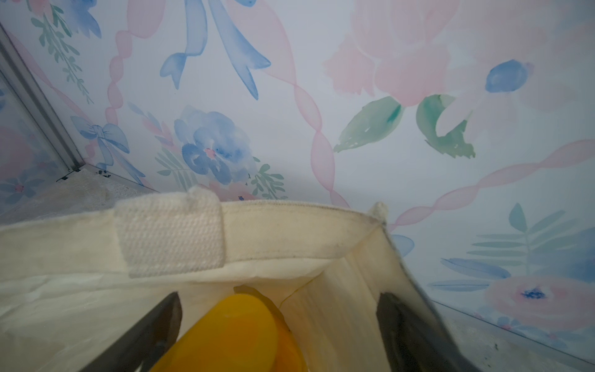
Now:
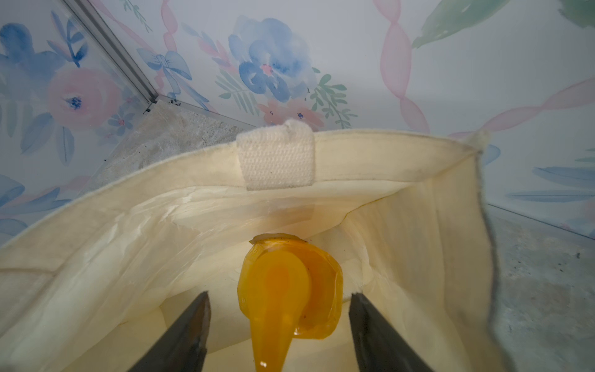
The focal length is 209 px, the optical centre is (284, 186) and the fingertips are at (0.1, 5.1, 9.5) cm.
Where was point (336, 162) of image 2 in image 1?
[251, 238]
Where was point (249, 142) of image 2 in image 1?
[133, 210]
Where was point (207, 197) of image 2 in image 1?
[71, 289]
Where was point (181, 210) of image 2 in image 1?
[24, 313]
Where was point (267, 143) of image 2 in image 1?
[160, 213]
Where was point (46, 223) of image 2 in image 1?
out of view
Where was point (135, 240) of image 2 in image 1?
out of view
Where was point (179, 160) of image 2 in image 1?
[8, 233]
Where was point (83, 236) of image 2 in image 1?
out of view
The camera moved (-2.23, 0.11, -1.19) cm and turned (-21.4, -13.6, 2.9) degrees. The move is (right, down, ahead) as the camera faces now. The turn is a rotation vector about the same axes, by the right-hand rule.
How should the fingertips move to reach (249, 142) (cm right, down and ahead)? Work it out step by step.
Same point in image 1: (133, 210)
Lens distortion: small
With the camera's turn undone = (133, 210) rotated by (21.4, 13.6, -2.9) degrees = (196, 138)
Parallax in x = 196 - 249 = -53 px
Pixels from centre = 196 - 284 = -88 px
Depth = (focal length * move right - pixels from centre * move ahead) / parallax = (209 * (-2.23) - (-88) * (-1.19)) / (-53) = (-466.07 - 104.72) / (-53) = -570.79 / (-53) = 10.8 cm
Right of the camera: about -1.8 cm
Down from the camera: about -2.1 cm
Offset = (right, down, depth) - fingertips = (-1.8, -2.1, 10.8) - (0.1, 5.1, 9.5) = (-1.9, -7.2, 1.3) cm
Would the fingertips close on that exact spot? no
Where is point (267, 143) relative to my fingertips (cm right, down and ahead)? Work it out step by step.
Same point in image 1: (160, 213)
Lens distortion: small
With the camera's turn undone = (160, 213) rotated by (21.4, 13.6, -2.9) degrees = (218, 139)
Parallax in x = 218 - 267 = -49 px
Pixels from centre = 218 - 284 = -66 px
Depth = (focal length * move right - pixels from centre * move ahead) / parallax = (209 * (-2.23) - (-66) * (-1.19)) / (-49) = (-466.07 - 78.54) / (-49) = -544.61 / (-49) = 11.1 cm
Right of the camera: about -0.9 cm
Down from the camera: about -2.1 cm
Offset = (right, down, depth) - fingertips = (-0.9, -2.1, 11.1) - (0.1, 5.1, 9.5) = (-1.0, -7.2, 1.6) cm
Would the fingertips close on that exact spot? no
